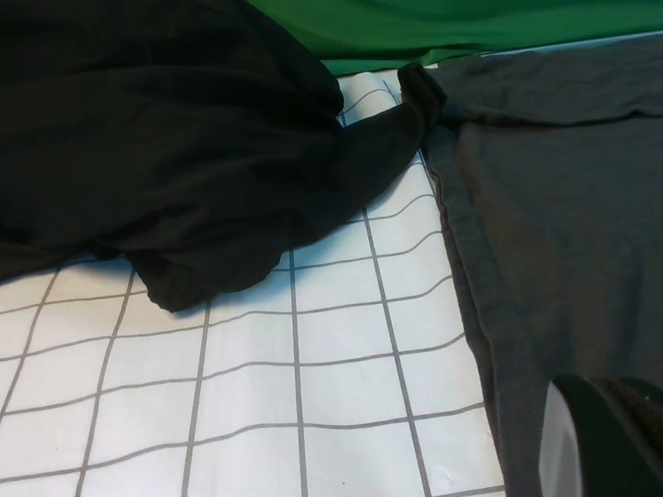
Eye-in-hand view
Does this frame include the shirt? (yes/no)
Yes.
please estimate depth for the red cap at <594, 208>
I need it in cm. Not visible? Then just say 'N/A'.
N/A
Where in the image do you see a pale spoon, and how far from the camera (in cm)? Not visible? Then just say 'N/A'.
N/A
